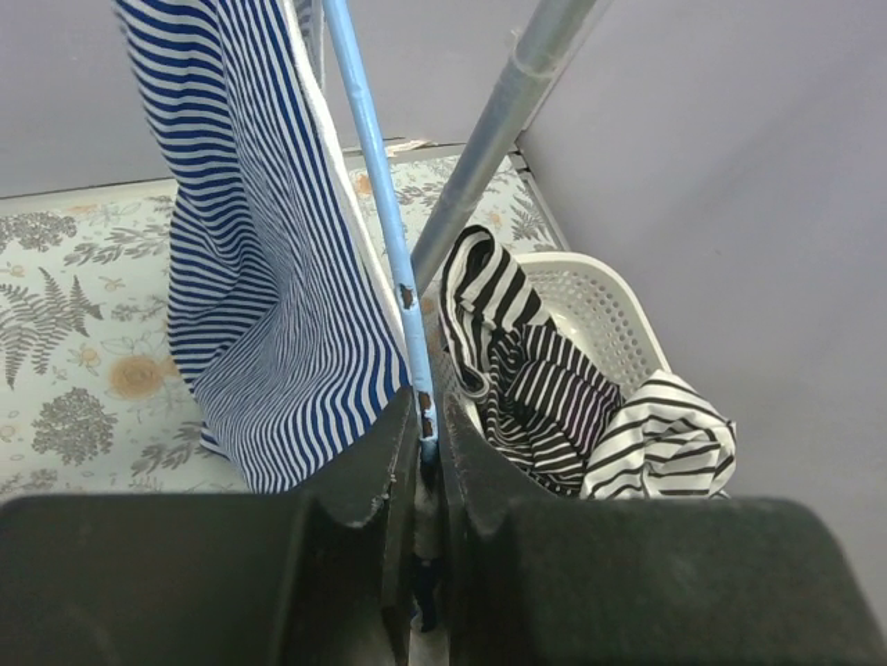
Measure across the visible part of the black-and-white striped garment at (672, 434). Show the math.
Actual size ≈ 11.3 cm
Edges: (603, 434), (735, 434)
Apparent size = 735 − 603 = 132 px
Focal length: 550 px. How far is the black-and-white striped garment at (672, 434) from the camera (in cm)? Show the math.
Depth = focal length × actual size ÷ apparent size = 550 × 11.3 ÷ 132 = 47.1 cm
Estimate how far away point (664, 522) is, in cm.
3.3
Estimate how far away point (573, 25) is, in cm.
22.4
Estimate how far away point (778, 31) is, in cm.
47.5
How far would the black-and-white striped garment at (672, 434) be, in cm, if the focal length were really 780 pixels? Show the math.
Depth = focal length × actual size ÷ apparent size = 780 × 11.3 ÷ 132 = 66.8 cm
